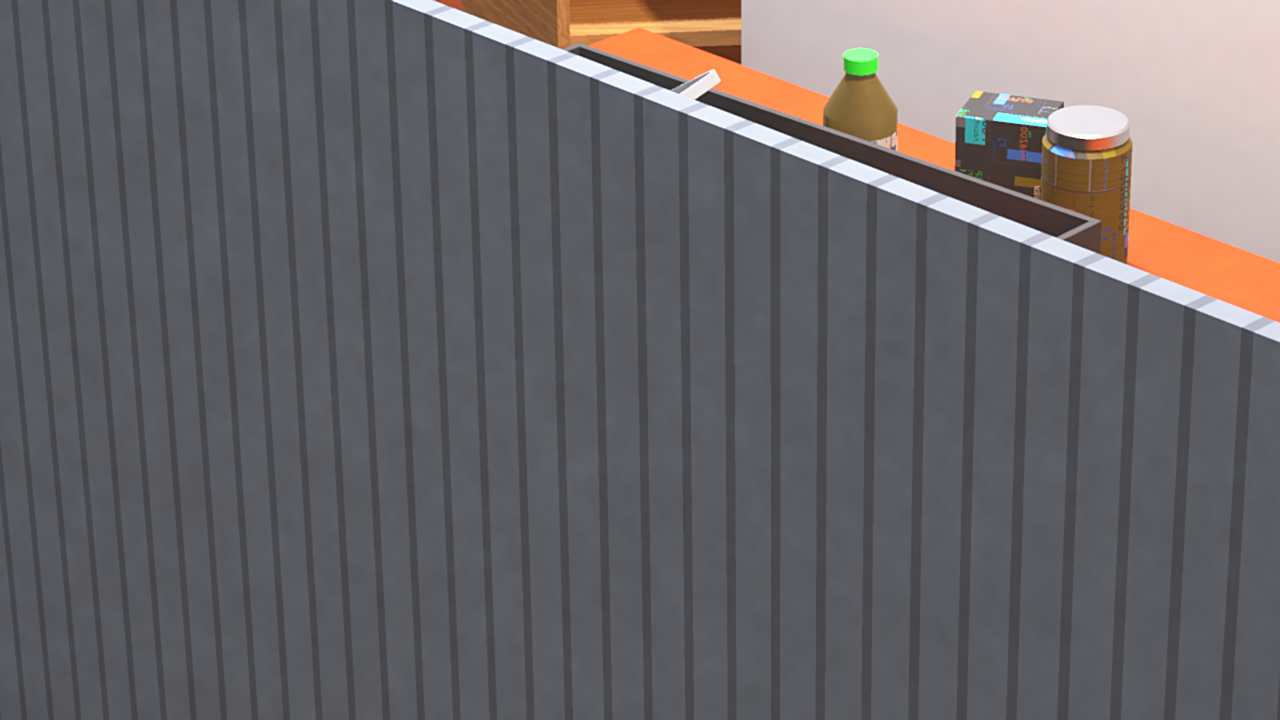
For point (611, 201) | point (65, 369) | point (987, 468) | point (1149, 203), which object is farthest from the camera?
point (1149, 203)

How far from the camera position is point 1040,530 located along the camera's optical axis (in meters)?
2.48

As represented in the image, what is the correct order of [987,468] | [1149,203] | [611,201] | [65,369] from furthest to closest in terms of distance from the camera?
1. [1149,203]
2. [65,369]
3. [611,201]
4. [987,468]

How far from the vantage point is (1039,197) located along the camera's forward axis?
3462 millimetres

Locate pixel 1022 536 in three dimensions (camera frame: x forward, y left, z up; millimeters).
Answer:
(2489, -240, -111)

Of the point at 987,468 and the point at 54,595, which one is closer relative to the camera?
the point at 987,468

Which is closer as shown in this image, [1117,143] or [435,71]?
[435,71]

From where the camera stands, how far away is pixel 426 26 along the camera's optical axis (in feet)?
9.11

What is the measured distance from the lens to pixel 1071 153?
3.37 metres

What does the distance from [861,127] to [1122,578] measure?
42.24 inches

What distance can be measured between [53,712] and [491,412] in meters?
0.79

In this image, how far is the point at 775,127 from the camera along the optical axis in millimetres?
3471

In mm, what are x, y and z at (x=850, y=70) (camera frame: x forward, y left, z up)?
(3448, -183, 251)

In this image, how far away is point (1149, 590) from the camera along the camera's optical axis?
2.42m

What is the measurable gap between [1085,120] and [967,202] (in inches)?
5.50

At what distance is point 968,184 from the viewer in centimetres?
333.1

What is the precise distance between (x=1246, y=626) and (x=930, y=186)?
1046mm

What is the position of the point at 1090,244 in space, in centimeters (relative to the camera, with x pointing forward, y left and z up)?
(324.7, -36.8, 9.4)

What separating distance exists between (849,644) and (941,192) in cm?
79.0

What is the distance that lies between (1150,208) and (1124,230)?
1.172ft

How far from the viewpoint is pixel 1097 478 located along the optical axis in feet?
7.95

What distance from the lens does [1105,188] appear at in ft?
11.10
